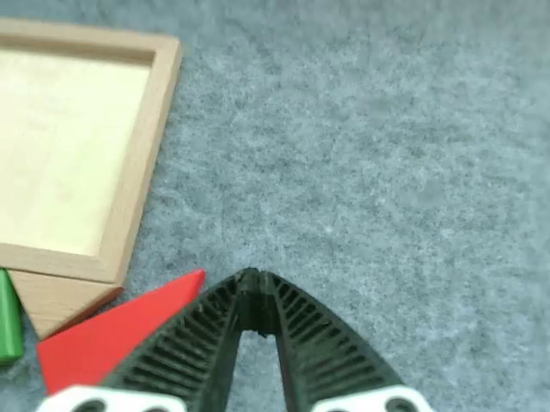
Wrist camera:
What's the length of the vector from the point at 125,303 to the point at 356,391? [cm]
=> The direct distance between the point at 125,303 and the point at 356,391 works out to 10.9 cm.
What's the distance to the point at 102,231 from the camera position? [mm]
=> The depth of the point at 102,231 is 164 mm.
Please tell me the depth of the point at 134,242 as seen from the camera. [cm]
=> The estimated depth of the point at 134,242 from the camera is 16.7 cm.
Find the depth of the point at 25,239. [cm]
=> The z-distance from the camera to the point at 25,239 is 16.3 cm.
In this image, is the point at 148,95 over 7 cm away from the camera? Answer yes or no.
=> Yes.
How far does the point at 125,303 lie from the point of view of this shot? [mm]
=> The point at 125,303 has a depth from the camera of 155 mm.
